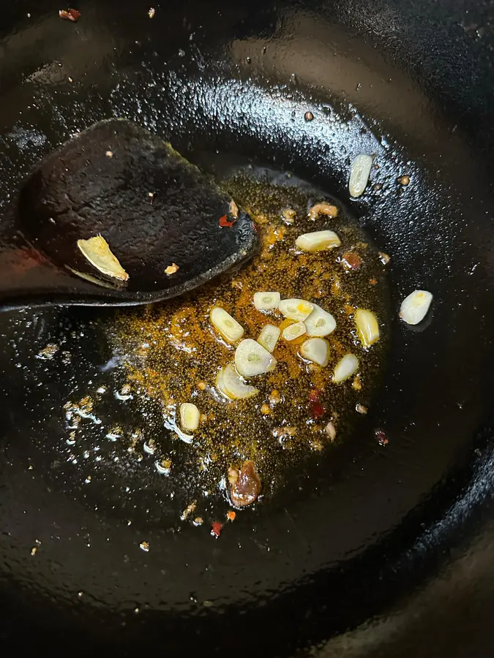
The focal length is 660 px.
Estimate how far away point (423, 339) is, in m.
0.277
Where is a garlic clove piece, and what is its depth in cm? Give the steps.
Pixel: (317, 241)
Edge pixels: (295, 243), (339, 239)
Size in the image = sqrt((339 - 295)^2 + (243 - 239)^2) = 44 px
True size ≈ 1.9 cm
Distance from the camera = focal length * true size / size in the image = 660 * 1.9 / 44 = 28.5 cm
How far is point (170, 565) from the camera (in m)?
0.243
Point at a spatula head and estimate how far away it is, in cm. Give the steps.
Pixel: (133, 211)
Edge pixels: (28, 178), (254, 251)
Size in the image = sqrt((254 - 28)^2 + (251 - 178)^2) = 237 px
True size ≈ 9.3 cm
Distance from the camera = focal length * true size / size in the image = 660 * 9.3 / 237 = 25.9 cm
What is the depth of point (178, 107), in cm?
31.0
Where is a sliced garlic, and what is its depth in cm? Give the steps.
Pixel: (102, 257)
Edge pixels: (77, 240), (127, 280)
Size in the image = sqrt((127 - 77)^2 + (280 - 240)^2) = 64 px
True size ≈ 2.4 cm
Distance from the camera = focal length * true size / size in the image = 660 * 2.4 / 64 = 24.8 cm
